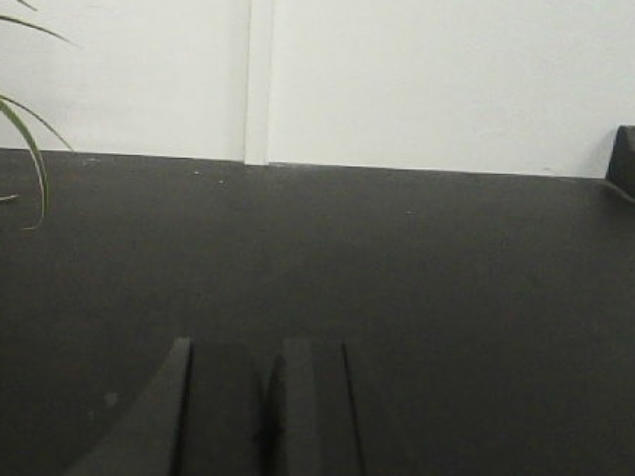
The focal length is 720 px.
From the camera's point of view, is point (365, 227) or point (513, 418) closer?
point (513, 418)

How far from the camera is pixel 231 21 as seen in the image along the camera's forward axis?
79.6 centimetres

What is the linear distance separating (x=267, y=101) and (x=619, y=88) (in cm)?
40.9

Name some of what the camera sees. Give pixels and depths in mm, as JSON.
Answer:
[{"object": "narrow vertical strip", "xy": [262, 21], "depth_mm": 798}]

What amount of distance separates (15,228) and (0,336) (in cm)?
18.7

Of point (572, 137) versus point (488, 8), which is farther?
point (572, 137)

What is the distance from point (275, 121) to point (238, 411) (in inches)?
30.11

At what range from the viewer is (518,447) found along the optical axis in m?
0.40

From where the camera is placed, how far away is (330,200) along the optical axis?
74.9 cm

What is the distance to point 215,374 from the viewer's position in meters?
0.11

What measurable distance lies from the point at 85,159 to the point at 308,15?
30.3 centimetres

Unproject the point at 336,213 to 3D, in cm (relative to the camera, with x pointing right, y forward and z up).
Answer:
(1.9, 71.8, 2.4)

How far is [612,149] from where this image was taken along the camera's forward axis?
890 mm

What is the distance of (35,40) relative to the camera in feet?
2.58

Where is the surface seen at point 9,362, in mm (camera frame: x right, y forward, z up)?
(-186, 431, -76)

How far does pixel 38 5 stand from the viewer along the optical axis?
77.2cm

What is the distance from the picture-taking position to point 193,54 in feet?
2.65
